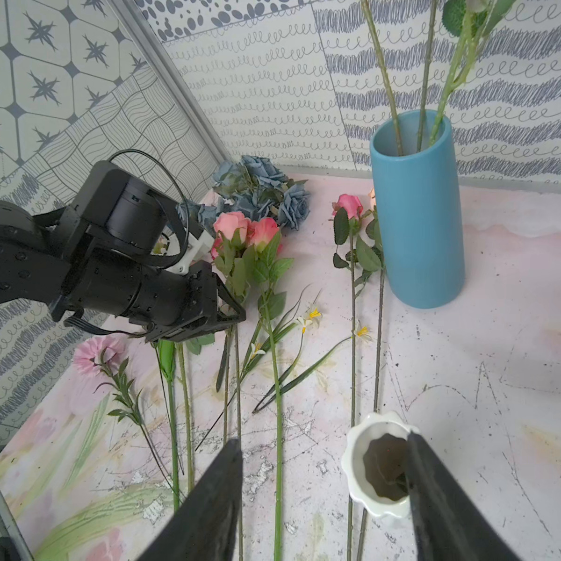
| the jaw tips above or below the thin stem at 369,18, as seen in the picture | Below |
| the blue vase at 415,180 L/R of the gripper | Right |
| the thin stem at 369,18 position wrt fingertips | Right 0.039 metres, up 0.151 metres and forward 0.268 metres |
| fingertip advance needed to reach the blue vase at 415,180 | 0.215 metres |
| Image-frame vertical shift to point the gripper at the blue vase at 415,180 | Up |
